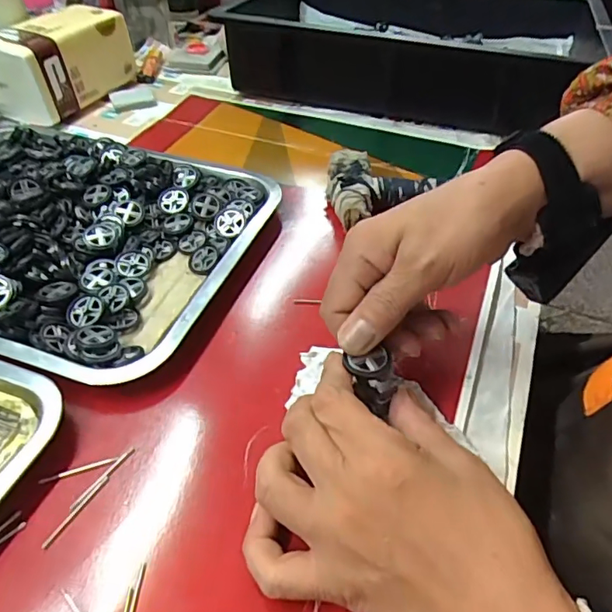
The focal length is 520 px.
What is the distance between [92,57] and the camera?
1.983 feet

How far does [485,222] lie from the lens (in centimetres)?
27.2

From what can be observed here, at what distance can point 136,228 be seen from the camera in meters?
0.449

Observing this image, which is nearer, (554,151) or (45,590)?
(45,590)

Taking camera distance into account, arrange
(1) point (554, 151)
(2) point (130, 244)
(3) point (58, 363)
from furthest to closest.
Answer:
1. (2) point (130, 244)
2. (3) point (58, 363)
3. (1) point (554, 151)

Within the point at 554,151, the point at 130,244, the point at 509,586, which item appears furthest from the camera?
the point at 130,244

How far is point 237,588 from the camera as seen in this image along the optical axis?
0.257 meters

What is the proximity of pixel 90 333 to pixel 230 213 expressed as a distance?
6.25 inches

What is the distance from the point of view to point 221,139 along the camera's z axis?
58.1 centimetres

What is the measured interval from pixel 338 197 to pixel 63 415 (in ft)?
0.906

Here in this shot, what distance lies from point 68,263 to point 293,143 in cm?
27.9

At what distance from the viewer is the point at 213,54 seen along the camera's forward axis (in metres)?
0.698

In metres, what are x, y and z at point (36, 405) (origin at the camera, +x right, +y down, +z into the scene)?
(-0.164, 0.060, 0.317)

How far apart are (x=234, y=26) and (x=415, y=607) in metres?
0.572

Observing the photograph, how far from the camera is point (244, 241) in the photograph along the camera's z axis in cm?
42.0

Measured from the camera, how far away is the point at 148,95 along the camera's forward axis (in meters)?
0.640

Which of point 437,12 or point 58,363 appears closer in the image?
point 58,363

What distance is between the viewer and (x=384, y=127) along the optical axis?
0.591 meters

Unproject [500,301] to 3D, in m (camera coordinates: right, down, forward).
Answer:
(0.146, -0.003, 0.391)

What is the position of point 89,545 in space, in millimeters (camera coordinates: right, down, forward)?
(-113, 125, 275)

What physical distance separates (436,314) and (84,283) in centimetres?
26.2

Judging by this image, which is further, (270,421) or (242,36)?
(242,36)

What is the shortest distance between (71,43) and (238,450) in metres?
0.516
